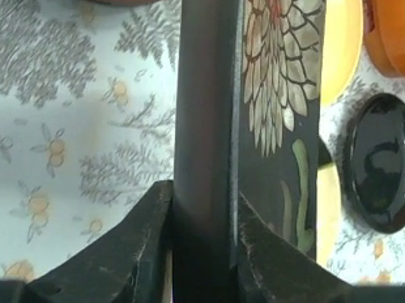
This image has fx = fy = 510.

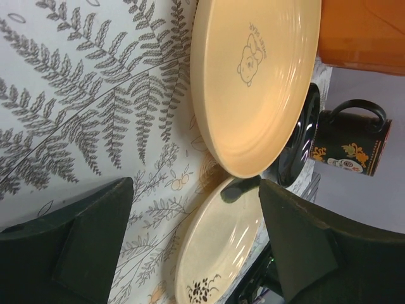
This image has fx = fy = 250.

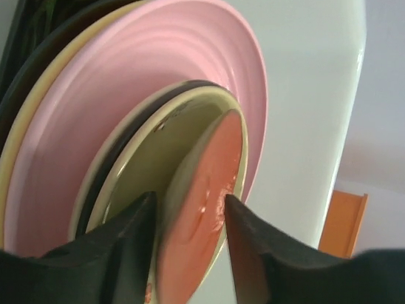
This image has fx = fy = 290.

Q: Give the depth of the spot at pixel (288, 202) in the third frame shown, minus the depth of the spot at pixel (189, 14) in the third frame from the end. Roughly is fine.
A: 8in
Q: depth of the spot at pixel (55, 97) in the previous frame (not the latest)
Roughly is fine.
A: 4in
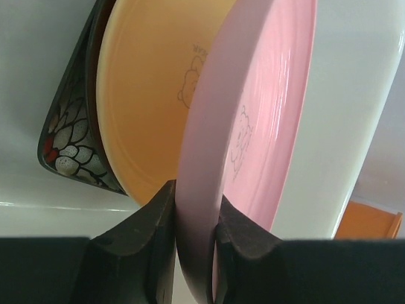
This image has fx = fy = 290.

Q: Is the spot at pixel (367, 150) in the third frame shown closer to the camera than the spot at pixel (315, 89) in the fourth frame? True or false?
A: false
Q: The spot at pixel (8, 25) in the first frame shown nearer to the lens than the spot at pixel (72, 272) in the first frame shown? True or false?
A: false
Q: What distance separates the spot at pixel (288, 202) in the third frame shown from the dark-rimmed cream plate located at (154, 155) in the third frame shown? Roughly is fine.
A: 9in
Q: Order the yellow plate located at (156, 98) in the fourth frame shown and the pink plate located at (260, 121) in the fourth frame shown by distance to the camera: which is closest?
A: the yellow plate
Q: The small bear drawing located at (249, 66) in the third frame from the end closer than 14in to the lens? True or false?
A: true
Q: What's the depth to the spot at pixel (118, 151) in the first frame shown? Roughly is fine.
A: 14in
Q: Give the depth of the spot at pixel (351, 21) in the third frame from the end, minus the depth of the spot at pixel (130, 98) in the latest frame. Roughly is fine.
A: 3in
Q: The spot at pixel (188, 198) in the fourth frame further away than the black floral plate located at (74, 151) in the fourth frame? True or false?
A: false
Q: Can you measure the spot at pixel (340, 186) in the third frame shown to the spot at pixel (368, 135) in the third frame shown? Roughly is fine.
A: 17in
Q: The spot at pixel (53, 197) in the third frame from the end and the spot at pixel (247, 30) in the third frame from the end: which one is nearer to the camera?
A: the spot at pixel (53, 197) in the third frame from the end
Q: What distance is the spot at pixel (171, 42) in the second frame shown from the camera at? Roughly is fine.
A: 6in
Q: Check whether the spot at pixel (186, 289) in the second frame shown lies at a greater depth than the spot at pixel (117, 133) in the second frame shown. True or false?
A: true
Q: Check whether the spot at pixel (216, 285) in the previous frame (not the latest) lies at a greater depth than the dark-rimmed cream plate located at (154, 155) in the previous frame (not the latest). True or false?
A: true
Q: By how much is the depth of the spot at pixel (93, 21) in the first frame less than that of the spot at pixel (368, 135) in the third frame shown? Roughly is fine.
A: 10in
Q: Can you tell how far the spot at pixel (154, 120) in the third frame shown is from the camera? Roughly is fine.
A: 5in
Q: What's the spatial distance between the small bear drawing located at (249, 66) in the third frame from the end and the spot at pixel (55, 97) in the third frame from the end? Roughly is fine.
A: 6in
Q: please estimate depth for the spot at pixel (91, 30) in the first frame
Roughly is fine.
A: 13in
